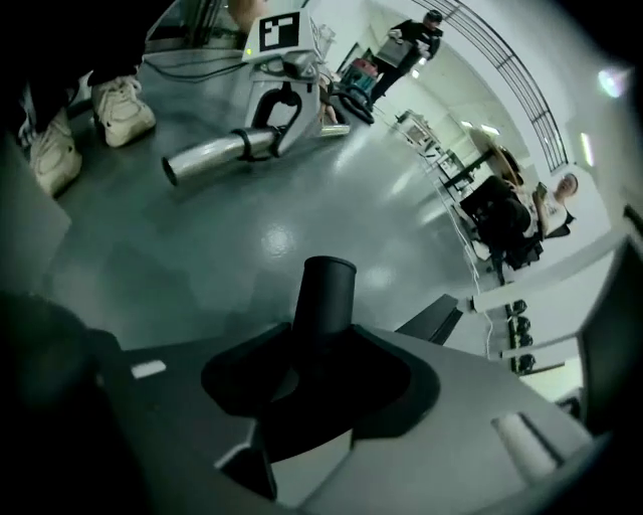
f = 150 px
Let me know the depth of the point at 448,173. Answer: 3.076 m
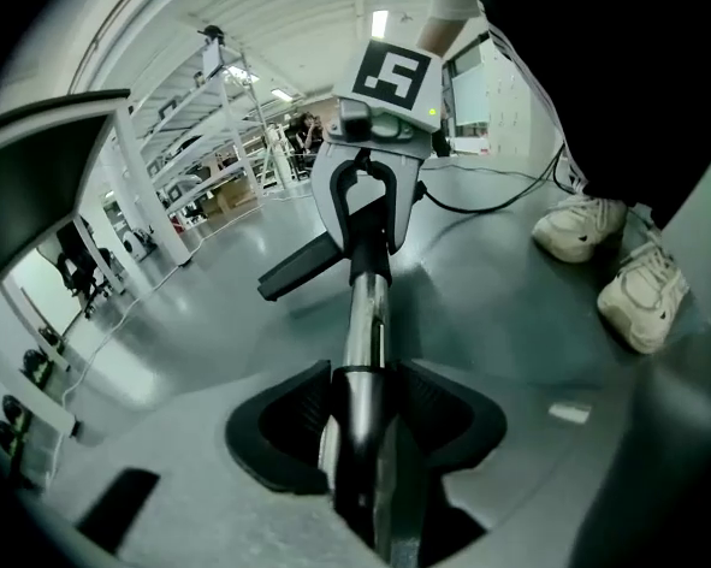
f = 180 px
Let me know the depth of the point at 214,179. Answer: 1.270 m
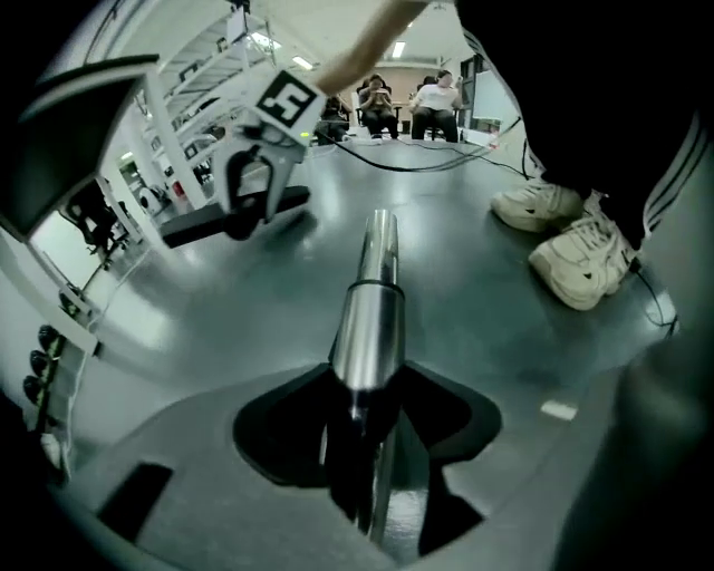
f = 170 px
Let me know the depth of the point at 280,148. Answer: 0.164 m
